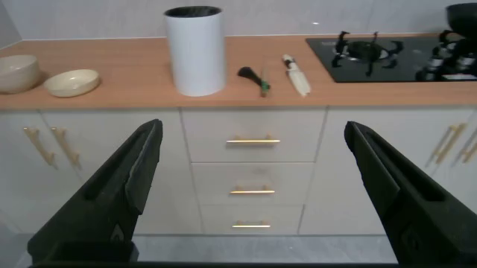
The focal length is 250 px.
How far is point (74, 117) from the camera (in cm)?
63.3
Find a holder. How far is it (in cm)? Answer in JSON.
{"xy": [195, 50], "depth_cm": 53.7}
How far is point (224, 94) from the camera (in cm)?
61.1
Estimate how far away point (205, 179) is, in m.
0.78
